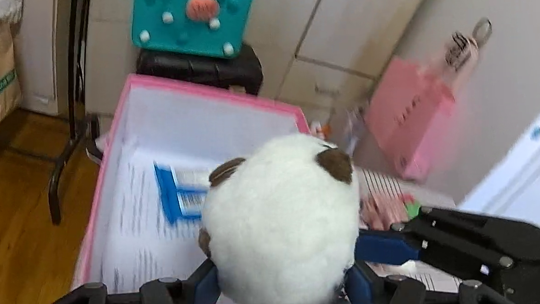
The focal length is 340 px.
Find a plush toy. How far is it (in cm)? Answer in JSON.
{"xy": [281, 211], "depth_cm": 12.1}
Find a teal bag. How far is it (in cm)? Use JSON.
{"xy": [187, 9], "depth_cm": 72.9}
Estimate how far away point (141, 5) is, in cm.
71.1
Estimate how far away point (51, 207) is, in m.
0.882
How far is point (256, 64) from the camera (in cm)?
95.3
